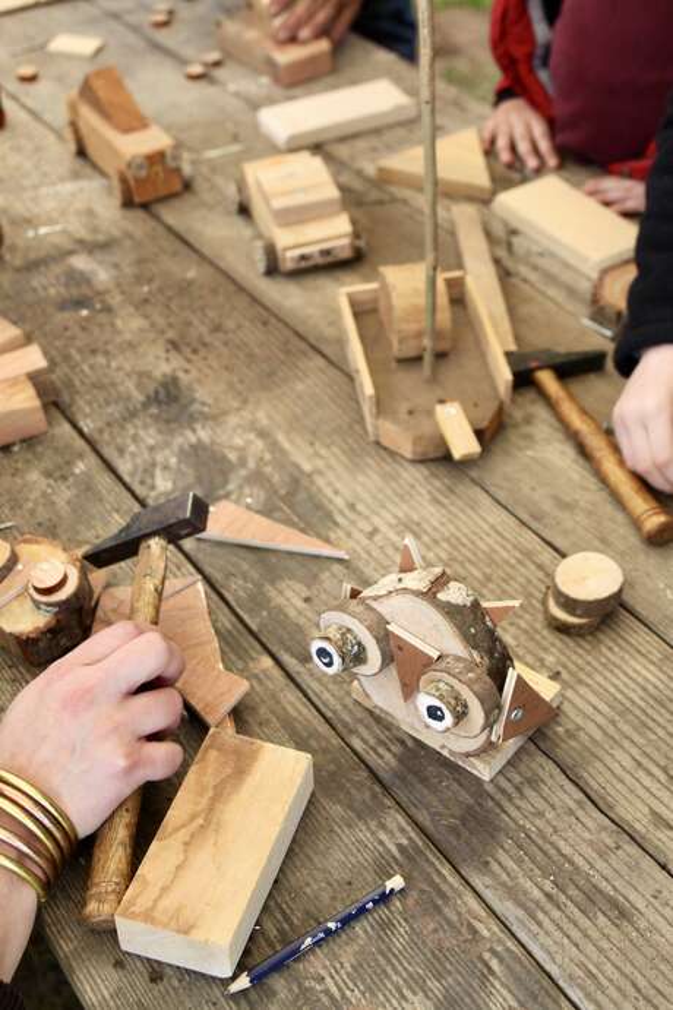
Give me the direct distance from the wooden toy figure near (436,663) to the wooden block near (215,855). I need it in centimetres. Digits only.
15.8

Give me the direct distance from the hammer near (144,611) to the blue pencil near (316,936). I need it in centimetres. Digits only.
22.6

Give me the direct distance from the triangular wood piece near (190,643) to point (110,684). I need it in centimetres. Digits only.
10.6

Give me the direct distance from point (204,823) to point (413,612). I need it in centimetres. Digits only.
16.3

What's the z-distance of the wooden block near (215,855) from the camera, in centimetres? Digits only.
84.9

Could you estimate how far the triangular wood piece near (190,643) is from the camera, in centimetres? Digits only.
98.5

